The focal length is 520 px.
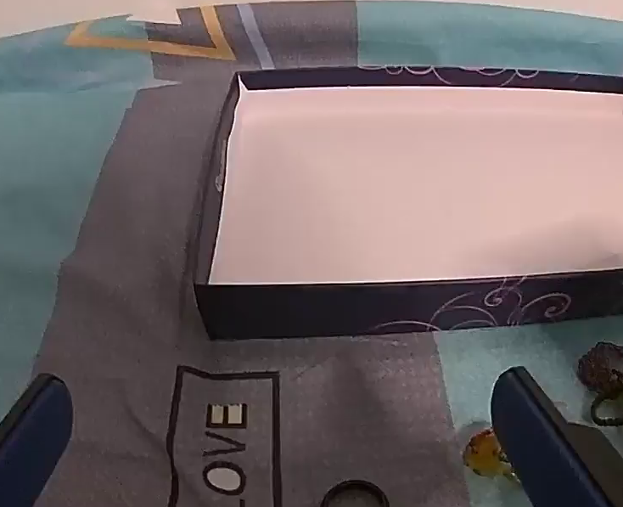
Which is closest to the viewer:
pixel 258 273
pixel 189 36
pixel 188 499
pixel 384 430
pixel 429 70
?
pixel 188 499

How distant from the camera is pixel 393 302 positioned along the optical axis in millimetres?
192

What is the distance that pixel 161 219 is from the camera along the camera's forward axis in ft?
0.844

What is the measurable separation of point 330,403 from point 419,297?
5.1cm

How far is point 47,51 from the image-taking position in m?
0.379

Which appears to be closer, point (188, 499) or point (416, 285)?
point (188, 499)

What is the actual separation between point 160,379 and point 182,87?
0.797 feet

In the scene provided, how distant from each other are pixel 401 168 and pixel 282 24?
0.582 ft

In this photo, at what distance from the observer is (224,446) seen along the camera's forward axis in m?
0.173

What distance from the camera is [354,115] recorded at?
1.071ft

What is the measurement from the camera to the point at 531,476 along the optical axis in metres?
0.088

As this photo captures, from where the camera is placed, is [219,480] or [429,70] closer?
[219,480]

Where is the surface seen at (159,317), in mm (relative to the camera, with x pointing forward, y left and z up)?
(213, 64, -27)

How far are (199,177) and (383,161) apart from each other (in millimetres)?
104

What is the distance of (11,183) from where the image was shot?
29.1 cm

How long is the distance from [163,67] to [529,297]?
0.341 m

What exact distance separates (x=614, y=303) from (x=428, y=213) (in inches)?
4.05

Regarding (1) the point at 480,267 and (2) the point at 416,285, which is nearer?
(2) the point at 416,285

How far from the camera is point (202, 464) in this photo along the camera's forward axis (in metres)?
0.167

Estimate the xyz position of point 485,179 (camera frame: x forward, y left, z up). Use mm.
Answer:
(279, -97, 40)

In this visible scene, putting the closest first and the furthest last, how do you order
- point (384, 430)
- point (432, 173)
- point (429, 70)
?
1. point (384, 430)
2. point (432, 173)
3. point (429, 70)

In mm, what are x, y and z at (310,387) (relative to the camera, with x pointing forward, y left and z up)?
(191, 0, -50)

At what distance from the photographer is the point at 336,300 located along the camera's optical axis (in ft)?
0.623
